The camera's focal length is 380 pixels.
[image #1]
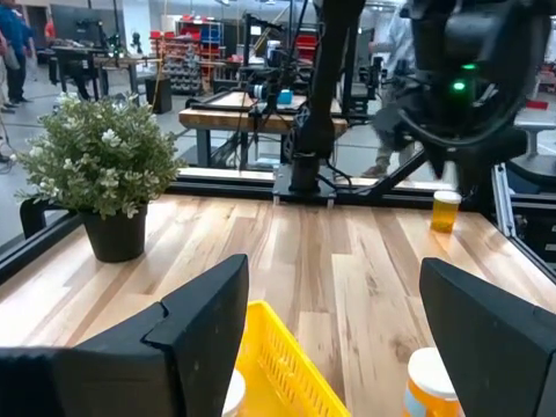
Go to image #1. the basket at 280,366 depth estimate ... 12.6 inches
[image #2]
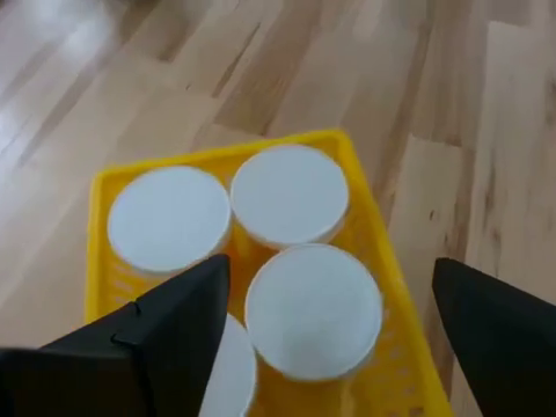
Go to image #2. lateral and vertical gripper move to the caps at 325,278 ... left by 0.1 inches, down by 0.3 inches
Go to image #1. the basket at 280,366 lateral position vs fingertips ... left by 1.3 inches
